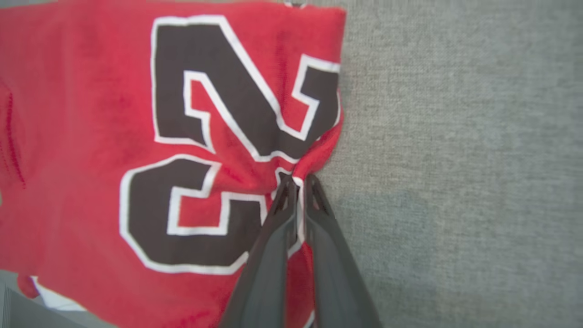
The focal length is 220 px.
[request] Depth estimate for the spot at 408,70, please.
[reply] 9.2 centimeters
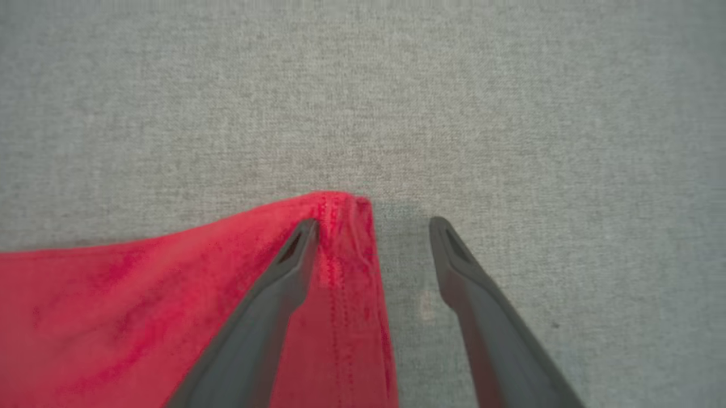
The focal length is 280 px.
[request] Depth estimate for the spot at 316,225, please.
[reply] 9.9 centimeters
